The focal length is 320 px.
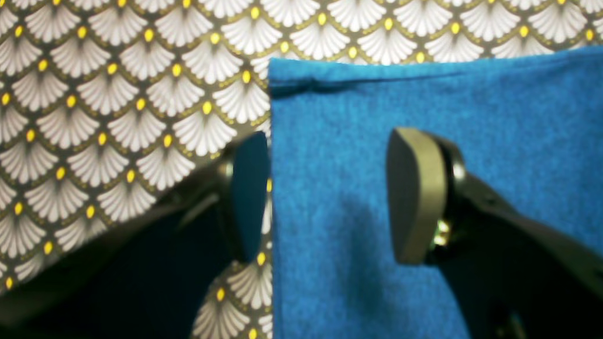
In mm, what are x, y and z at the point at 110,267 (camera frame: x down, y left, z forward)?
(18, 34, 60)

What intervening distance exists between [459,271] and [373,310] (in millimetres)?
99

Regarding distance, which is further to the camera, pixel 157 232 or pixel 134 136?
pixel 134 136

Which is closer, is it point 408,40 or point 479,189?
point 479,189

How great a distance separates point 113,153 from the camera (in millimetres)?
189

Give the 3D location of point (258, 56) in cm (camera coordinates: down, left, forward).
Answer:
(-6.5, 2.4, 18.7)

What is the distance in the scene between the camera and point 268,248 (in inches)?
6.97

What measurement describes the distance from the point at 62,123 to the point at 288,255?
15.0 centimetres

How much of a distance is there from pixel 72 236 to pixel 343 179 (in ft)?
0.500

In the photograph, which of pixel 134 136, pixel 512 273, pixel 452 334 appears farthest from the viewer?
pixel 134 136

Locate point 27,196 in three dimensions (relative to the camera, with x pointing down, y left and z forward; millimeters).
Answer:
(15, 153, 192)

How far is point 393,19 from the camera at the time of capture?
18.2 cm

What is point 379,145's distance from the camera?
0.574 feet

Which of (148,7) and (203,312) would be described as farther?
(148,7)

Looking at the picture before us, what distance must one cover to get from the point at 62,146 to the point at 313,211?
0.148 meters

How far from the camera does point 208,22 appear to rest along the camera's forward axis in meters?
0.192

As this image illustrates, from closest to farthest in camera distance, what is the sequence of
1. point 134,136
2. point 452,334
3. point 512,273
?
point 512,273
point 452,334
point 134,136

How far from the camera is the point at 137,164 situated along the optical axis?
0.187 meters

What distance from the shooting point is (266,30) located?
0.618 feet

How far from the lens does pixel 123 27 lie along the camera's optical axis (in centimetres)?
19.7

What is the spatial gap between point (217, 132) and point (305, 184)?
58 mm

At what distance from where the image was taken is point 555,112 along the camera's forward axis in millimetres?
166

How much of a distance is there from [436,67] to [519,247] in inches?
5.46
